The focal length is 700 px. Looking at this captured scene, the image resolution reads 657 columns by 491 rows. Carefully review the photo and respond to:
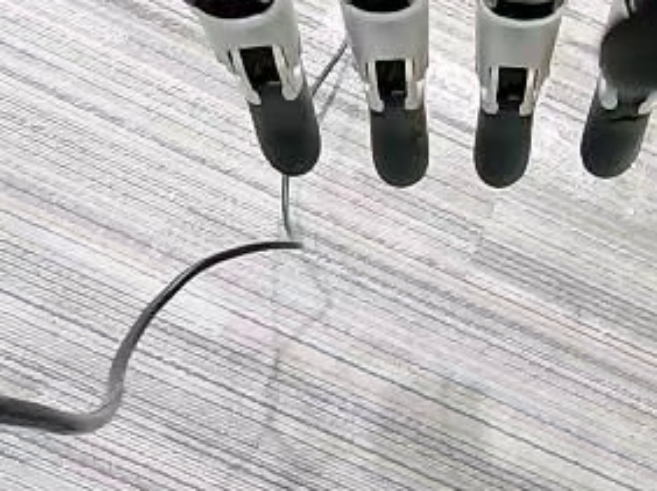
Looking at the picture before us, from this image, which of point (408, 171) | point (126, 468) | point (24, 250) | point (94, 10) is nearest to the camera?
point (408, 171)

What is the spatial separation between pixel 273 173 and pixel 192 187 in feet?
0.228

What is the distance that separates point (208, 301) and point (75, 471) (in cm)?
15.8

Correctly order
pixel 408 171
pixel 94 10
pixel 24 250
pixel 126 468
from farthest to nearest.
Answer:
pixel 94 10
pixel 24 250
pixel 126 468
pixel 408 171

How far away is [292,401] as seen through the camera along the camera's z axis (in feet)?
1.894

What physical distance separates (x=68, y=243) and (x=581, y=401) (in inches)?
17.55

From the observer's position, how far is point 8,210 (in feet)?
2.092

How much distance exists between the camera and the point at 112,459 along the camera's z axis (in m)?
0.565

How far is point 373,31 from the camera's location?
0.581 ft

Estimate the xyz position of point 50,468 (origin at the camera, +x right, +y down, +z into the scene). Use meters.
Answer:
(-0.201, 0.167, 0.563)

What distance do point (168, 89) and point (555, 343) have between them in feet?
1.356

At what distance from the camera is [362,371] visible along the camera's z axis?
0.584 meters

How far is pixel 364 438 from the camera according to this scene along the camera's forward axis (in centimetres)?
56.4

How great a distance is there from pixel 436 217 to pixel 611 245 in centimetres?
16.7

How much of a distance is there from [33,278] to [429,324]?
319 mm

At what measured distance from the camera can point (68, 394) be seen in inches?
22.99

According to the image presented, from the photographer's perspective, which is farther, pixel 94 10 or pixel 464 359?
pixel 94 10

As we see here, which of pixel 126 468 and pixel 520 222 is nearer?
pixel 126 468

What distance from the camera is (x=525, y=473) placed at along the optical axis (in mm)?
549

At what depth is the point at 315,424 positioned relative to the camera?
569mm

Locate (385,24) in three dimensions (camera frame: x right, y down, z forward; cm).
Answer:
(1.4, -5.3, 17.4)

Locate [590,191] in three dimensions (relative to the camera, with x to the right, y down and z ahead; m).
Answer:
(0.250, -0.053, 0.643)

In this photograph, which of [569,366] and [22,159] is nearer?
[569,366]
